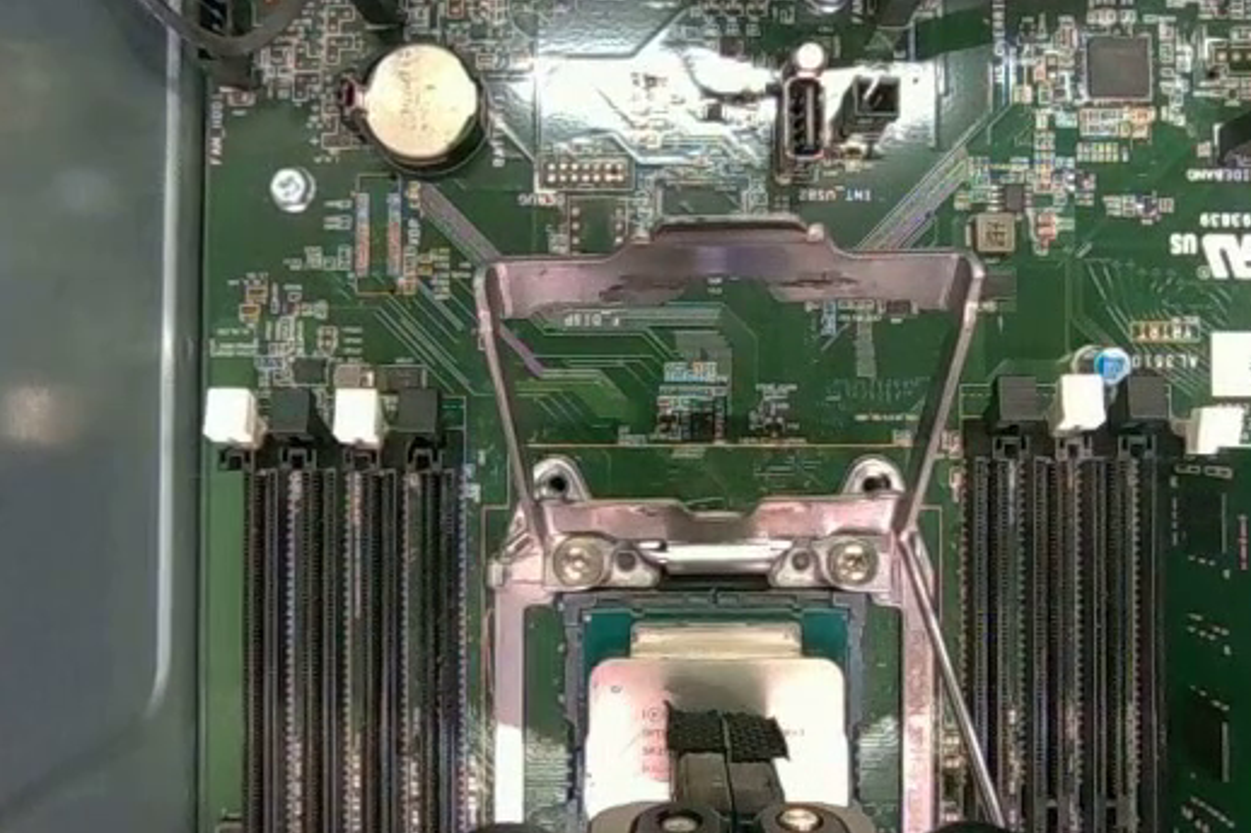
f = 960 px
- grip width for the chip @ x=1116, y=56: 1.1 cm.
- the chip @ x=1116, y=56 z-depth: 16.9 cm.
- camera-to-motherboard @ x=725, y=322 distance: 16.9 cm.
- 3D dist the motherboard @ x=725, y=322 to the chip @ x=1116, y=56: 8.4 cm.
